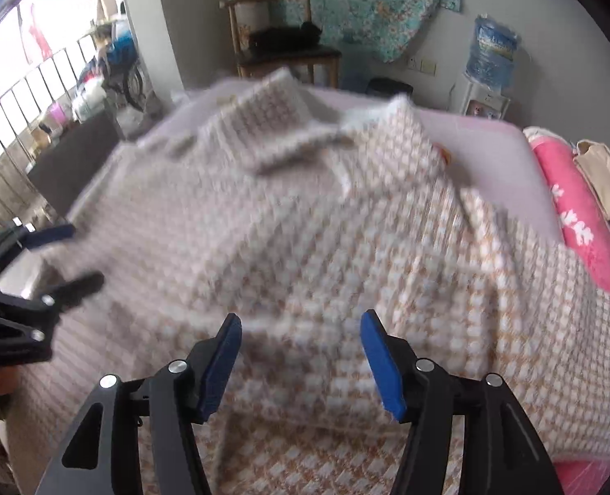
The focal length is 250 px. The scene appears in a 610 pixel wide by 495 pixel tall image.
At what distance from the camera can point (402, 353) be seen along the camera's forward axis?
7.9 cm

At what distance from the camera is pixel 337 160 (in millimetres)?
225

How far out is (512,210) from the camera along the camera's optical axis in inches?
7.98

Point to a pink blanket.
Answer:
(573,206)

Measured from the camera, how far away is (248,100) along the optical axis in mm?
238

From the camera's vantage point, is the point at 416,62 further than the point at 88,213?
Yes

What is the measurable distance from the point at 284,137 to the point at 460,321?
228 mm

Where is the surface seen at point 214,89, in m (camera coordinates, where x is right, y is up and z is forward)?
(-0.170, 0.305, 0.393)

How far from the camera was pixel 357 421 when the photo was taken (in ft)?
0.333

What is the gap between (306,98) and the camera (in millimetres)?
246

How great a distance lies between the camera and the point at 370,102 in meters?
0.352

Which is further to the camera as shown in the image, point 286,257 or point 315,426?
point 286,257

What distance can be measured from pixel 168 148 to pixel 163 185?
0.216 ft

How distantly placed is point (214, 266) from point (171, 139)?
20.7 centimetres

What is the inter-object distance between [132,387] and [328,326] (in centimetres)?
10.1

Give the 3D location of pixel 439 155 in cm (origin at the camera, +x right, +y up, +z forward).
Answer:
(12.3, 8.4, 19.6)

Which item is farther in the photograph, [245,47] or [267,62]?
[245,47]

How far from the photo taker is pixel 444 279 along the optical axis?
0.495 feet
